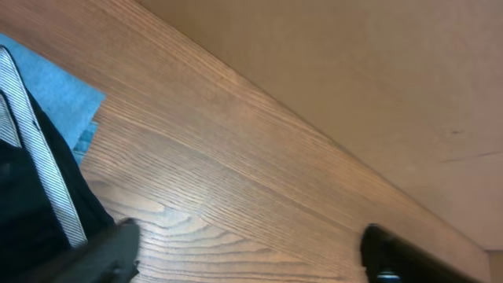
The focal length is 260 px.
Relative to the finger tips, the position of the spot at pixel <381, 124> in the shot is higher.
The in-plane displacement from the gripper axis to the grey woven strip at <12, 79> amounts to 8.2 in to the left and 1.0 in up.
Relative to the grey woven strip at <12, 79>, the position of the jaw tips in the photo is lower.
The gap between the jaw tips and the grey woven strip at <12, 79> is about 10.2 in.
